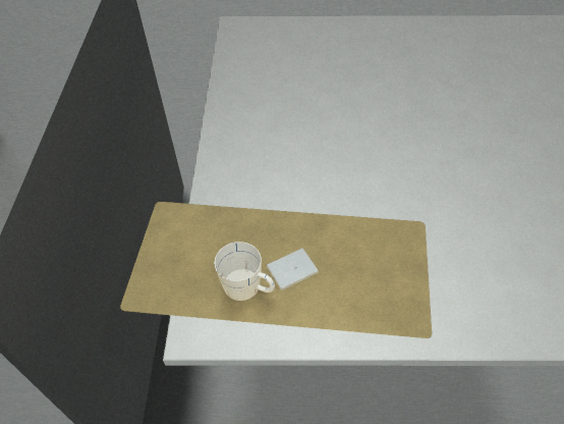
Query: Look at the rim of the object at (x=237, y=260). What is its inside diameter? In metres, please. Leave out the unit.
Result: 0.089
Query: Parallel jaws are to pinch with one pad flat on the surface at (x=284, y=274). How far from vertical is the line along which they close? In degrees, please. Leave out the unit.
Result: 0
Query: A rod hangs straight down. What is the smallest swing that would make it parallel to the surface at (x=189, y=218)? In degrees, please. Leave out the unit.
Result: 90
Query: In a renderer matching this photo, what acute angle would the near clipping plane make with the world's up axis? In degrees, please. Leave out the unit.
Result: 51
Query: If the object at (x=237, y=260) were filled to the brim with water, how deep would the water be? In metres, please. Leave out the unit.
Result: 0.088
